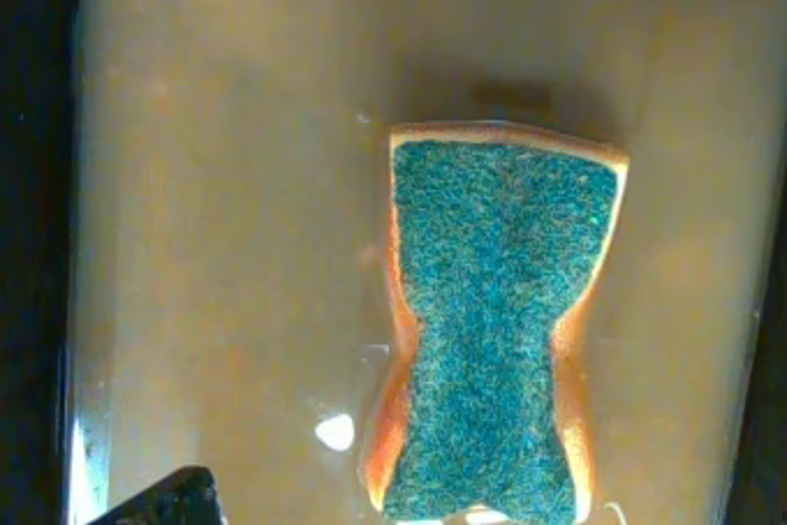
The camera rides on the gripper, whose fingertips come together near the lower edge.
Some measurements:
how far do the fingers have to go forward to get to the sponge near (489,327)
Close to 7.0 cm.
